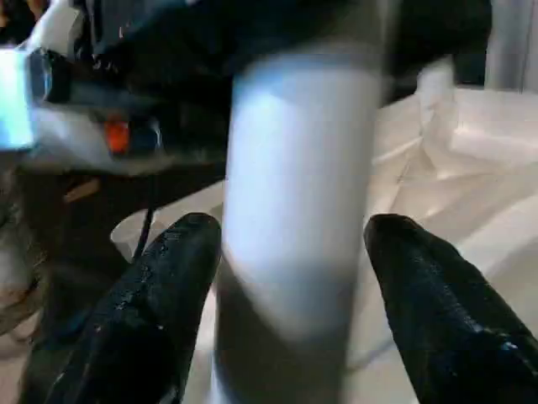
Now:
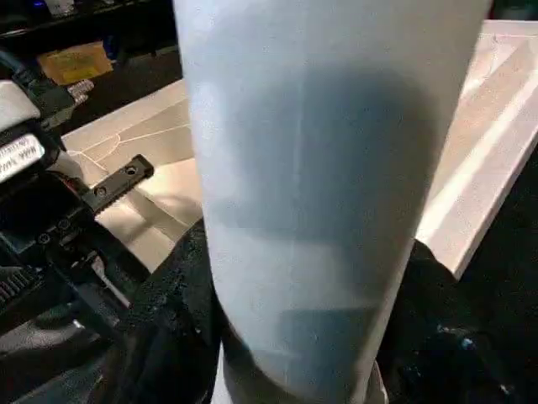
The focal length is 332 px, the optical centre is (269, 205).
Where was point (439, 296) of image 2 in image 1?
on the gripper
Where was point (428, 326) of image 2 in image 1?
on the gripper
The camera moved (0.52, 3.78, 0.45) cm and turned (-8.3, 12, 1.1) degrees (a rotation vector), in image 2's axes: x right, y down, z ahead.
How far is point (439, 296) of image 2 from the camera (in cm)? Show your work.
Same point in image 1: it moves with the camera, so can't triangulate
Depth by eye ≈ 6.7 cm
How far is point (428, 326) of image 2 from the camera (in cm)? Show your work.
Same point in image 1: it moves with the camera, so can't triangulate
Depth by eye ≈ 6.4 cm
